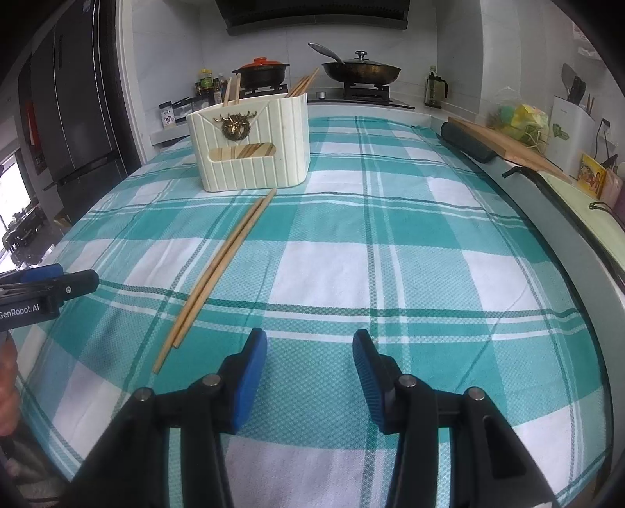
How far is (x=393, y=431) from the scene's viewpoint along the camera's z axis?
0.207 feet

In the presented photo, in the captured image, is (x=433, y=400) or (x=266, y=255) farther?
(x=266, y=255)

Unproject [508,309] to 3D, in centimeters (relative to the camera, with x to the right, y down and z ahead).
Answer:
(17.3, 3.4, 15.3)

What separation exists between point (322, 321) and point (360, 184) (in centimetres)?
22.0

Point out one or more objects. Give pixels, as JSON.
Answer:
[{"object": "utensil block", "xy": [572, 132]}, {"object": "cutting board", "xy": [508, 146]}]

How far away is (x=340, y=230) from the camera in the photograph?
238 millimetres

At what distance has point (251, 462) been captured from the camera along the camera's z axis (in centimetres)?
9.8

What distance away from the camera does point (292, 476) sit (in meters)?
0.092

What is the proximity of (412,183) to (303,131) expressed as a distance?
171 mm

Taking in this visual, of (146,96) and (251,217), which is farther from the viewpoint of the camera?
(146,96)

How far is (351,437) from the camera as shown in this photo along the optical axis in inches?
4.25

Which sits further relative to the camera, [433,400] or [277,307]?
[277,307]

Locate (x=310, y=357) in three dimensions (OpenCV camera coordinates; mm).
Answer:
(1, 56, 146)

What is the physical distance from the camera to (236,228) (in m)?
0.246

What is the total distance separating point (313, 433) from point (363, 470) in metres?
0.037

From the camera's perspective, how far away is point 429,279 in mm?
185

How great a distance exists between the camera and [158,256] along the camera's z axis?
0.745ft

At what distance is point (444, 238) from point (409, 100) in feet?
3.928
